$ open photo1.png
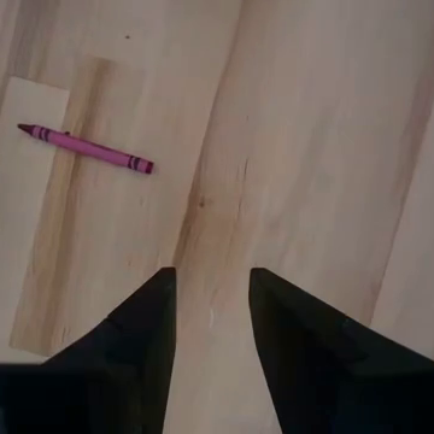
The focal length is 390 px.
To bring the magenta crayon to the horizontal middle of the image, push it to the right.
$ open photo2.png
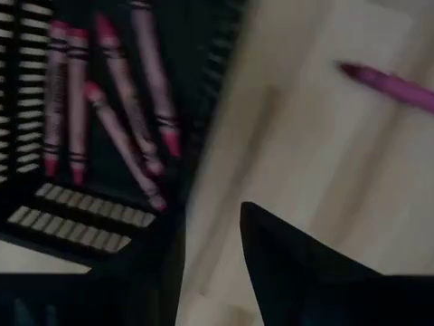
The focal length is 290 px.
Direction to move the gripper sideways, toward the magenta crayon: right.
